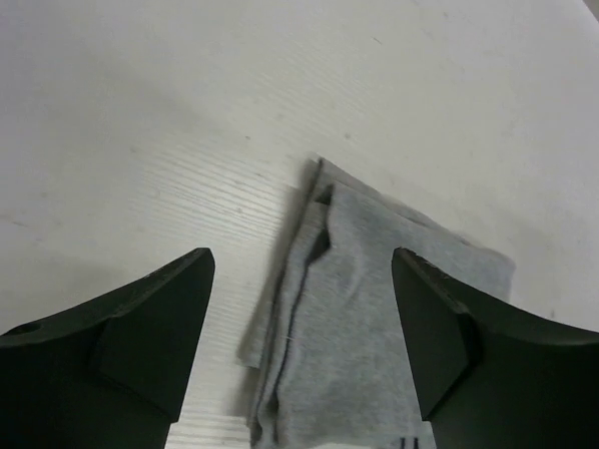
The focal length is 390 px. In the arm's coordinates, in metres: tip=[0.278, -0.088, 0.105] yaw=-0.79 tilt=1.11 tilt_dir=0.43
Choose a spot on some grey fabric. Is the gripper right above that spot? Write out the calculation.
Grey fabric: pixel (335, 379)
Going straight down, the gripper lands at: (212, 258)
Error right in the picture ≈ 0.084 m
Error up in the picture ≈ -0.080 m
Picture right, in the arm's axes = (cos(yaw), sin(yaw)) = (cos(-0.79), sin(-0.79)) = (0.704, -0.710)
Picture up, in the arm's axes = (-sin(yaw), cos(yaw)) = (0.710, 0.704)
Move = error right * picture right + error up * picture up = 0.084 * (0.704, -0.710) + (-0.080) * (0.710, 0.704) = (0.002, -0.116) m
New position = tip + move = (0.278, -0.088) + (0.002, -0.116) = (0.280, -0.204) m
Length of the move = sqrt(0.002^2 + (-0.116)^2) = 0.116 m
Lined up (within 0.02 m)? 0.116 >= 0.02, so no
